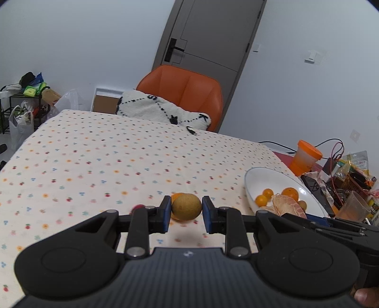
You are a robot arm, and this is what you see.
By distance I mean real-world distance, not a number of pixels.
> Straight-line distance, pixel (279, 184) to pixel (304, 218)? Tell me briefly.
Somewhere around 214mm.
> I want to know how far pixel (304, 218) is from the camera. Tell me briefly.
The camera is 166mm from pixel (304, 218).
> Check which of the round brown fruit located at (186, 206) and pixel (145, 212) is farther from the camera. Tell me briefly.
It's the round brown fruit located at (186, 206).
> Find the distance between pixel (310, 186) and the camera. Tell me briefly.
429mm from the camera.
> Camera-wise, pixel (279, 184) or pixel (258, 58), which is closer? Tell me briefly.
That would be pixel (279, 184).
